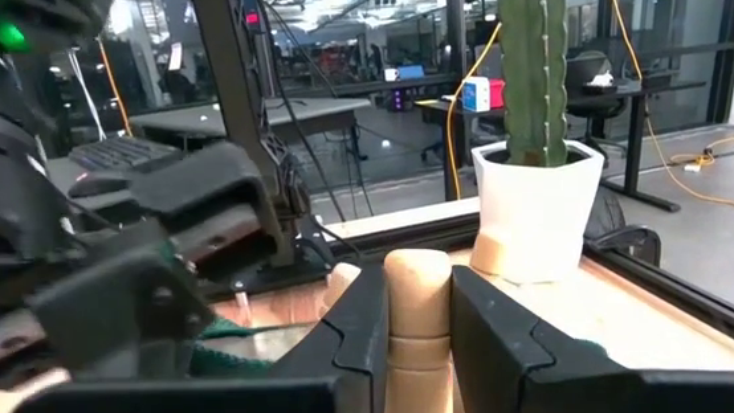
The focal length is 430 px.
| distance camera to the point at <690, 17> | 4.04 m. |
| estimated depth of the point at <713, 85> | 4.30 m. |
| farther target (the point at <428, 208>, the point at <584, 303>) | The point at <428, 208>. |
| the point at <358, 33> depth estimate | 3.54 m. |
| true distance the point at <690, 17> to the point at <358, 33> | 3.31 m. |
